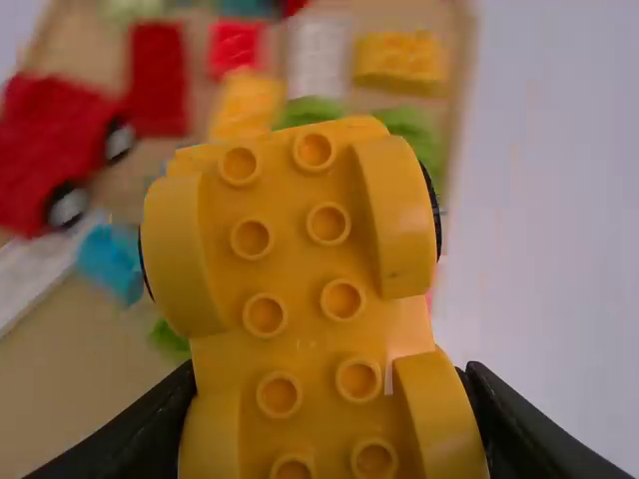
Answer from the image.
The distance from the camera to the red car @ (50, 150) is 0.192 metres.
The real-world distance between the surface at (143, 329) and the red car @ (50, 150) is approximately 0.103 metres.
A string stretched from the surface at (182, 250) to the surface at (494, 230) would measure 0.217 metres.
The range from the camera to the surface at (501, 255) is 0.242 metres.
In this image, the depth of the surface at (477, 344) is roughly 0.231 metres.
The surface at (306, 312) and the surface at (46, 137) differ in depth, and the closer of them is the surface at (306, 312).
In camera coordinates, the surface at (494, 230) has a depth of 0.245 metres.
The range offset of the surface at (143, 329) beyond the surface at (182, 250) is 0.140 metres.
